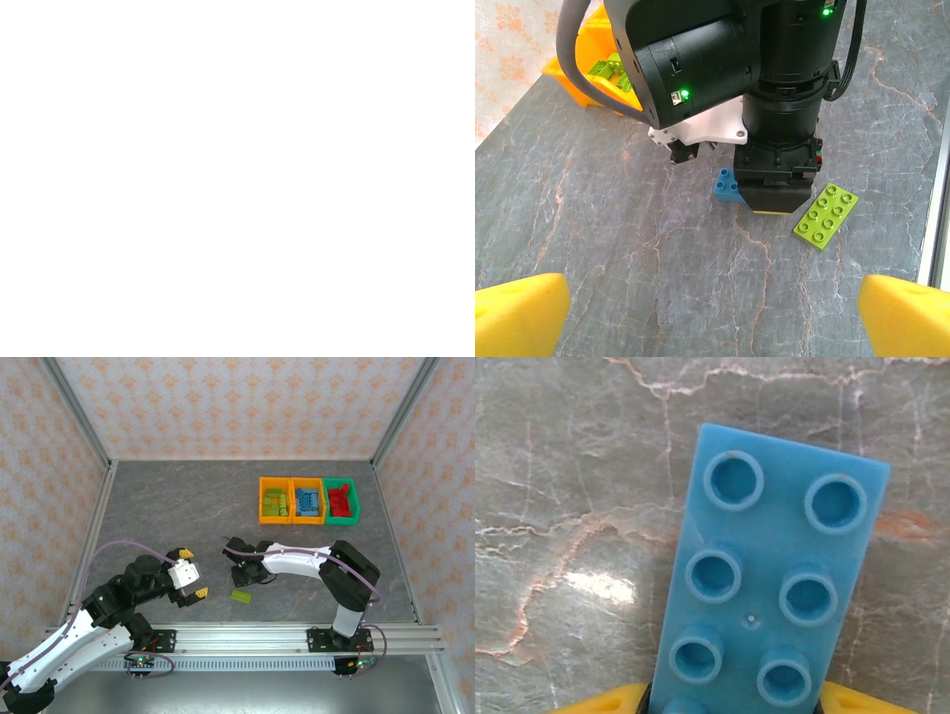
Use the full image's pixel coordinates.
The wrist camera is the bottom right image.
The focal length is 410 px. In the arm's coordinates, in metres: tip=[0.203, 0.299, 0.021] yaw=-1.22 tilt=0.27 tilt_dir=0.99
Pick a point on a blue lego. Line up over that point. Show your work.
Blue lego: pixel (772, 604)
Going straight down, the gripper lands at: (730, 702)
Error right in the picture ~ 0.010 m
Error up in the picture ~ 0.030 m
Picture right, in the arm's axes = (cos(yaw), sin(yaw)) = (cos(-1.22), sin(-1.22)) = (0.344, -0.939)
Picture up, in the arm's axes = (-sin(yaw), cos(yaw)) = (0.939, 0.344)
Move = error right * picture right + error up * picture up = 0.010 * (0.344, -0.939) + 0.030 * (0.939, 0.344) = (0.032, 0.001) m
Goal = tip + move = (0.203, 0.299) + (0.032, 0.001) = (0.235, 0.300) m
Length of the move = sqrt(0.032**2 + 0.001**2) = 0.032 m
Lined up already (within 0.02 m)? 0.032 >= 0.02, so no
